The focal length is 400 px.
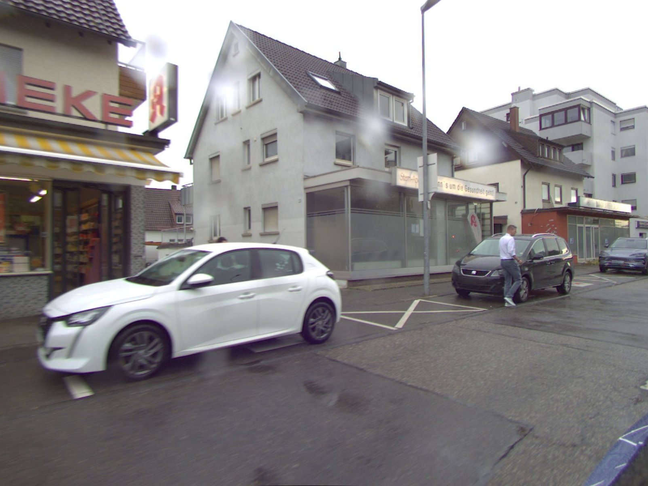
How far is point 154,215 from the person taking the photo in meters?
42.1

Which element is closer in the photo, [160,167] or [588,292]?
[160,167]

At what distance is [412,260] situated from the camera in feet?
47.9

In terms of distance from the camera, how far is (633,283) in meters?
14.7

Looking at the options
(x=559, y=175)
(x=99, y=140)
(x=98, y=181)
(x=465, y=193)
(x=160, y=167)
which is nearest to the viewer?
(x=160, y=167)

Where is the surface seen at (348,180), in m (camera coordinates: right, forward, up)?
(0.75, 12.35, 1.85)

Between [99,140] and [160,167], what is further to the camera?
[99,140]

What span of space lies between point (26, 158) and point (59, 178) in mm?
2477

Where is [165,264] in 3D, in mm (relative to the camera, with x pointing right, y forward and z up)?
(-2254, 5636, -294)

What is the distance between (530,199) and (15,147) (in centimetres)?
2717

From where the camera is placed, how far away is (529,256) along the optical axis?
34.5 ft

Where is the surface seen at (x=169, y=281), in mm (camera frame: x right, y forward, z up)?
(-1778, 4571, -428)

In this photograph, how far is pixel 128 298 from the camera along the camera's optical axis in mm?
4211

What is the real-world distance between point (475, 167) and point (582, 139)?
20.7 metres

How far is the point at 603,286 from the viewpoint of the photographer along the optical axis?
45.1ft

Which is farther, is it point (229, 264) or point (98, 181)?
point (98, 181)

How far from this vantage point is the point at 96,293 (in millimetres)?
4289

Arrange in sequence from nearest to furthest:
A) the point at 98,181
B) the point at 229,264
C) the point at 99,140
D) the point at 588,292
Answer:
the point at 229,264 → the point at 99,140 → the point at 98,181 → the point at 588,292

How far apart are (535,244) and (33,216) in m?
16.8

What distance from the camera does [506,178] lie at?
26.4 m

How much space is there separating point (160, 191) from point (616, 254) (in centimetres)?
4165

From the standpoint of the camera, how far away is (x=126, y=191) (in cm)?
835

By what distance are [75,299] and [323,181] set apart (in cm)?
965
